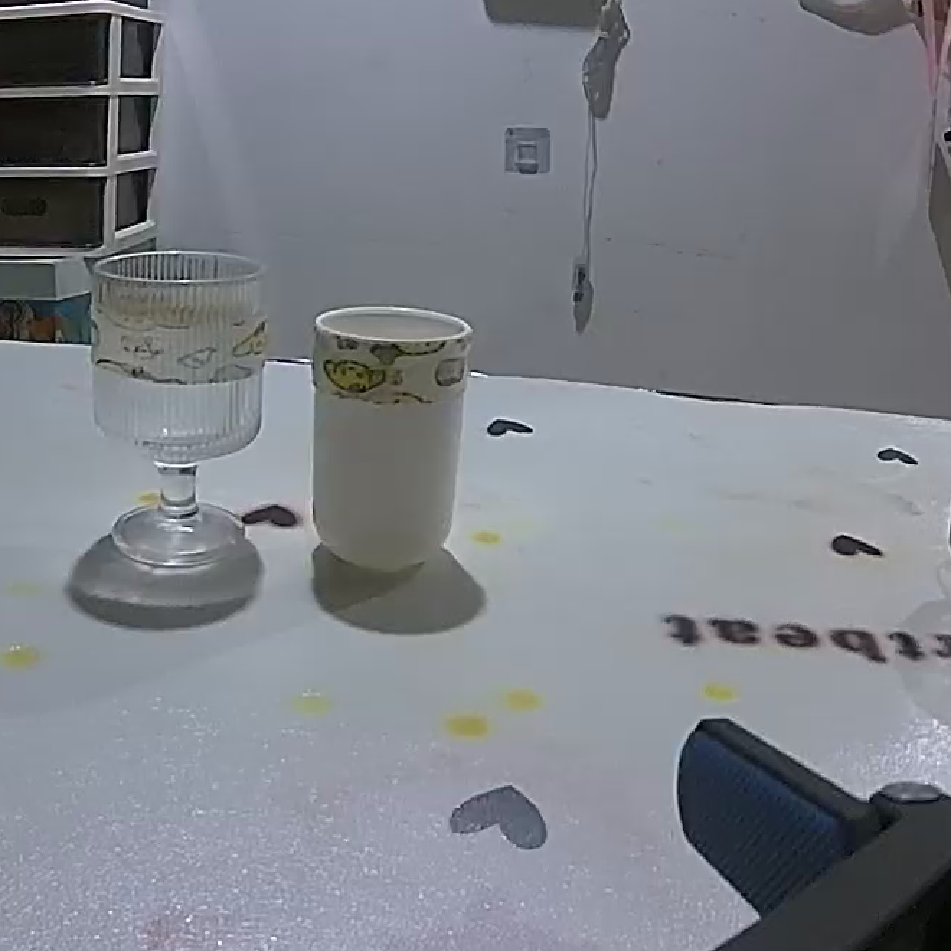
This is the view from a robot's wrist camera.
Input: how long is the thing, the cup at (385, 371)
Measure in inches.
Output: It's 4.2 inches long.
Input: How much distance separates the camera from the cup at (385, 371) (inches)?
Output: Estimated at 15.9 inches.
Input: Would a ruler show the cup at (385, 371) as wider than 1 inch? Write 1 for yes and 0 for no.
Output: 1
